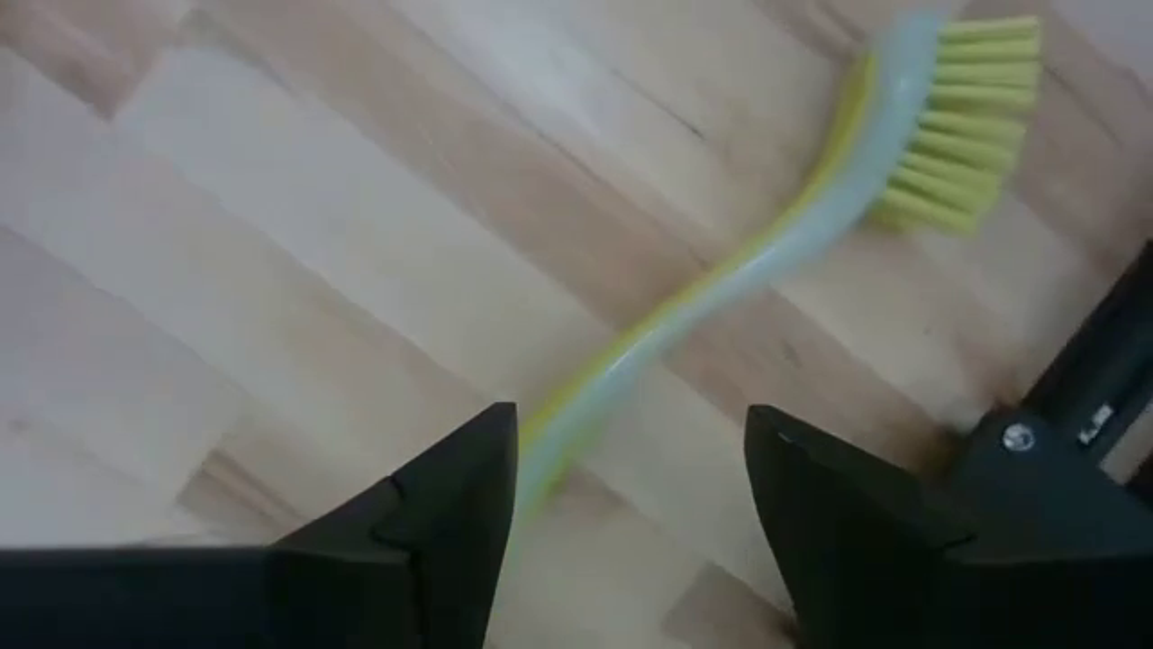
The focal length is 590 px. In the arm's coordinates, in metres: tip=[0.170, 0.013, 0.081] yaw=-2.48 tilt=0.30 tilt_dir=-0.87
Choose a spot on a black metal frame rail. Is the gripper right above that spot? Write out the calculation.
Black metal frame rail: pixel (1081, 415)
Spot straight below the gripper: (614, 371)
Error right in the image ≈ 0.160 m
Error up in the image ≈ -0.016 m
Image right, in the arm's axes = (cos(yaw), sin(yaw)) = (cos(-2.48), sin(-2.48)) = (-0.789, -0.614)
Image up, in the arm's axes = (-sin(yaw), cos(yaw)) = (0.614, -0.789)
Move = error right × image right + error up × image up = 0.160 × (-0.789, -0.614) + (-0.016) × (0.614, -0.789) = (-0.136, -0.086) m
Target = tip + move = (0.170, 0.013) + (-0.136, -0.086) = (0.034, -0.073) m
Length of the move = √((-0.136)² + (-0.086)²) = 0.161 m
Lined up (within 0.02 m)? 0.161 ≥ 0.02, so no
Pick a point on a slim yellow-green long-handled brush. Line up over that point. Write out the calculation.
Slim yellow-green long-handled brush: pixel (757, 253)
Spot straight below the gripper: (614, 371)
Error right in the image ≈ 0.044 m
Error up in the image ≈ 0.038 m
Image right, in the arm's axes = (cos(yaw), sin(yaw)) = (cos(-2.48), sin(-2.48)) = (-0.789, -0.614)
Image up, in the arm's axes = (-sin(yaw), cos(yaw)) = (0.614, -0.789)
Move = error right × image right + error up × image up = 0.044 × (-0.789, -0.614) + 0.038 × (0.614, -0.789) = (-0.011, -0.057) m
Target = tip + move = (0.170, 0.013) + (-0.011, -0.057) = (0.159, -0.044) m
Length of the move = √((-0.011)² + (-0.057)²) = 0.058 m
Lined up to begin with (within 0.02 m)? 0.058 ≥ 0.02, so no
